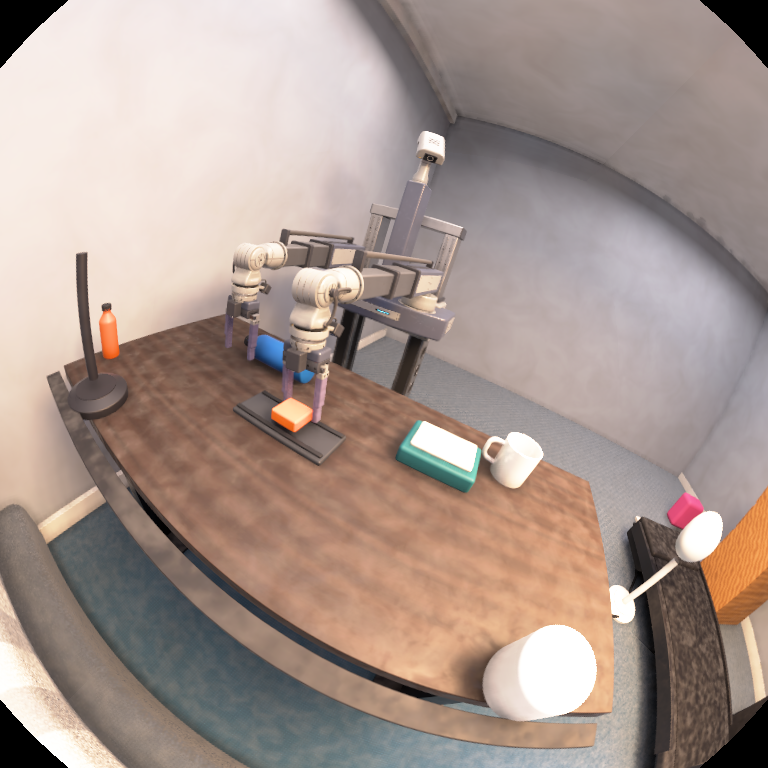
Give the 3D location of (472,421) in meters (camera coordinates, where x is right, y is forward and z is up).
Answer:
(0.696, 2.272, -0.295)

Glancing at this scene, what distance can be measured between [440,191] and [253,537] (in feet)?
10.652

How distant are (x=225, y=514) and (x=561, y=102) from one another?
294.0 cm

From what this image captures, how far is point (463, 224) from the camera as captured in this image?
2663 millimetres

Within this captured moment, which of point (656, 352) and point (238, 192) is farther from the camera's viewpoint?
point (656, 352)

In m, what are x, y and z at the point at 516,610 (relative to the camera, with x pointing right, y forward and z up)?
(0.199, 0.328, -0.340)

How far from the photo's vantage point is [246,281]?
59.8cm

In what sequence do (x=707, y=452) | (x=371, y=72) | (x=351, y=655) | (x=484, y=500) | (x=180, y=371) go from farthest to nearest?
(x=707, y=452) > (x=371, y=72) > (x=180, y=371) > (x=484, y=500) > (x=351, y=655)

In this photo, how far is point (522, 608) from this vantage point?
33.2cm

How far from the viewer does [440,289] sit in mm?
1210

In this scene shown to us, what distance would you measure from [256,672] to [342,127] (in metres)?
2.353

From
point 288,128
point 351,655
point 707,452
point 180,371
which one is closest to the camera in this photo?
point 351,655

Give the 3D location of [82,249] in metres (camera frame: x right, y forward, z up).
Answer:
(-0.867, 0.481, 0.387)

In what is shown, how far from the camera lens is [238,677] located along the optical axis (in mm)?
511

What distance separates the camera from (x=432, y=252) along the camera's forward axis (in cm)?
289.3

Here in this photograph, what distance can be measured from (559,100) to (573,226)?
1.273 m

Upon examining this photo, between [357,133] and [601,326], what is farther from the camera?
[601,326]

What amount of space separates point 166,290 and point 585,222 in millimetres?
3291

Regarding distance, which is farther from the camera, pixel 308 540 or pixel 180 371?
pixel 180 371

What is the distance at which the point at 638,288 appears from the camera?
7.012ft

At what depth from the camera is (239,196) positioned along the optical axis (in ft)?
3.079

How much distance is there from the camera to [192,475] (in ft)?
1.281

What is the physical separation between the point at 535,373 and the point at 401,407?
2.665 meters
